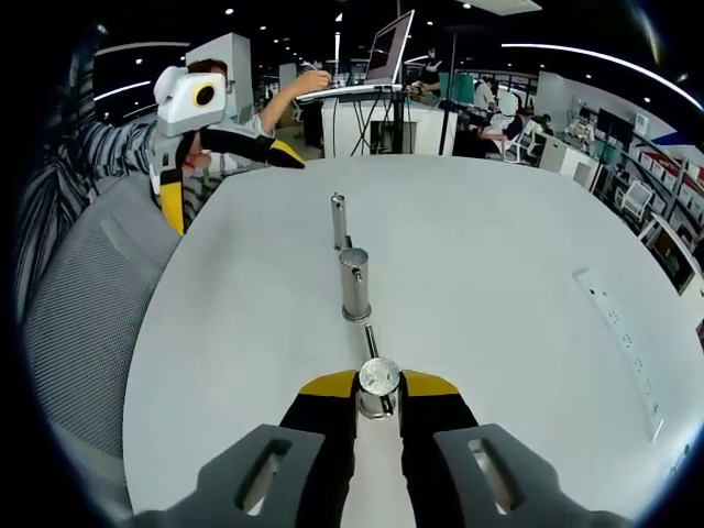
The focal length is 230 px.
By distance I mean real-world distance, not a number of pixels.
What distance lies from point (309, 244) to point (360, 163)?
11.36 inches

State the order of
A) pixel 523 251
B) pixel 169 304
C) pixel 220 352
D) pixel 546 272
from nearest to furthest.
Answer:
pixel 220 352 → pixel 169 304 → pixel 546 272 → pixel 523 251

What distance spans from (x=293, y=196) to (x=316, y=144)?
3478 mm

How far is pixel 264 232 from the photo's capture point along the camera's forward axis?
289 millimetres

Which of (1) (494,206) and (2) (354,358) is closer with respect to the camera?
(2) (354,358)

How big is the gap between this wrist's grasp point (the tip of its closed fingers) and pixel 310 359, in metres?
0.065

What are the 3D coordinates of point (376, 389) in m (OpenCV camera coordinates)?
(0.005, 0.056, 0.099)

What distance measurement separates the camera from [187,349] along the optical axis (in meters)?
0.163

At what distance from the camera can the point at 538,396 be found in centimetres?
13.3

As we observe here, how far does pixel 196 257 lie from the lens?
0.254 m

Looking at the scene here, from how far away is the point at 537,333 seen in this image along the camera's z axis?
177 mm

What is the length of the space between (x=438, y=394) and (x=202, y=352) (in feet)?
0.645

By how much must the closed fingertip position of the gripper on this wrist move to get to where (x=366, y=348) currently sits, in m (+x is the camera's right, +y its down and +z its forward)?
(-0.004, 0.000, 0.052)

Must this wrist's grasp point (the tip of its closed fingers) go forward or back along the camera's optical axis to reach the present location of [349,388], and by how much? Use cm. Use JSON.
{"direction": "back", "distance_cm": 3.3}

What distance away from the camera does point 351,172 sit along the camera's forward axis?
430 millimetres

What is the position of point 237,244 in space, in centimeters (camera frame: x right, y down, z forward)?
(-17.0, -3.3, 27.2)

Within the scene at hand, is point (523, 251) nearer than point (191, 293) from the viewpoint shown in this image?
No

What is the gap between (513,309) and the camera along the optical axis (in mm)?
200

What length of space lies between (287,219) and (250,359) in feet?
0.671

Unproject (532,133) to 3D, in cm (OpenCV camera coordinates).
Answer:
(240.8, -196.6, 228.5)

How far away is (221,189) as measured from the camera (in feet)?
1.342

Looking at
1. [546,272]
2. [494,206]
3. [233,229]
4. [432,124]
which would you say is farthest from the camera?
[432,124]

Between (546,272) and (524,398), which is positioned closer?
(524,398)

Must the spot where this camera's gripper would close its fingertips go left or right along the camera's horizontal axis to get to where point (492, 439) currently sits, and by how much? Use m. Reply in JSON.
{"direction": "right", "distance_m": 0.032}

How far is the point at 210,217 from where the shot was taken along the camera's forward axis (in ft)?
1.078

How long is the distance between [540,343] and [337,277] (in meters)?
0.215

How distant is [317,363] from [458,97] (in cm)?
183.9
